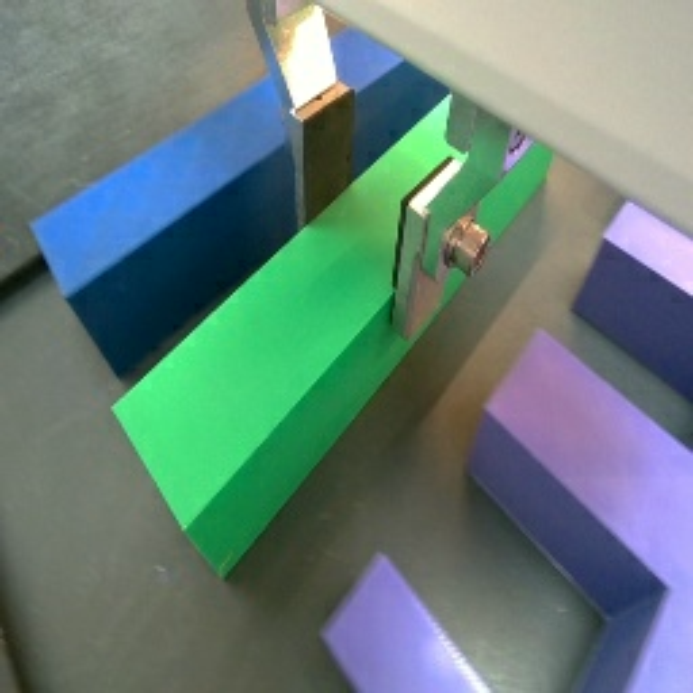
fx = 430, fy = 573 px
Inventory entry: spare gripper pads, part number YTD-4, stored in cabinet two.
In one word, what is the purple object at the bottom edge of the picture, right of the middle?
Block
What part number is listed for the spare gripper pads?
The part number listed is YTD-4.
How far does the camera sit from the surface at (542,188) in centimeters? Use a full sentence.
The range from the camera to the surface at (542,188) is 20.7 cm.
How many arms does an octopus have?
Eight arms
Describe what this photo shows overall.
A gripper with metal fingers reaches down around a long green block on a dark grey surface. A blue block lies on one side of it, and purple pieces lie on the other. A pale, blurry part covers the top right corner of the view.
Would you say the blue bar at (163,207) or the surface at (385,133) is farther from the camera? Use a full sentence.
Comparing how far the blue bar at (163,207) and the surface at (385,133) are from the camera, the farther is the surface at (385,133).
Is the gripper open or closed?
The gripper is open, with its fingers apart on either side of the green block.
